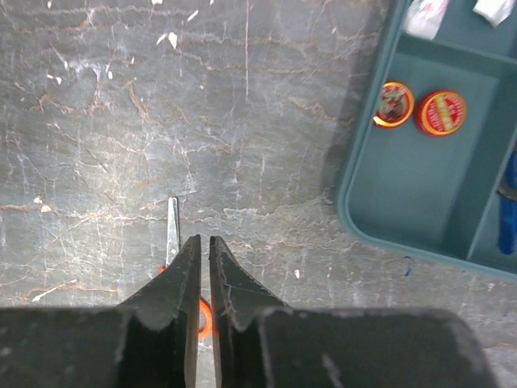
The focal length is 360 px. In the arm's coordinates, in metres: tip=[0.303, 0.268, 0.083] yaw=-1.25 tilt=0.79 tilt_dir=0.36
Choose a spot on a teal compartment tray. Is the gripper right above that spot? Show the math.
Teal compartment tray: pixel (404, 204)
Spot straight below the gripper: (210, 217)
Error right in the image: about 0.116 m
Error up in the image: about 0.009 m
Image right, in the arm's axes = (cos(yaw), sin(yaw)) = (cos(-1.25), sin(-1.25)) = (0.315, -0.949)
Image up, in the arm's axes = (-sin(yaw), cos(yaw)) = (0.949, 0.315)
Move = error right * image right + error up * image up = 0.116 * (0.315, -0.949) + 0.009 * (0.949, 0.315) = (0.045, -0.107) m
Goal = tip + move = (0.303, 0.268) + (0.045, -0.107) = (0.348, 0.161) m
Distance to move = sqrt(0.045^2 + (-0.107)^2) = 0.116 m
Lined up (within 0.02 m)? 0.116 >= 0.02, so no
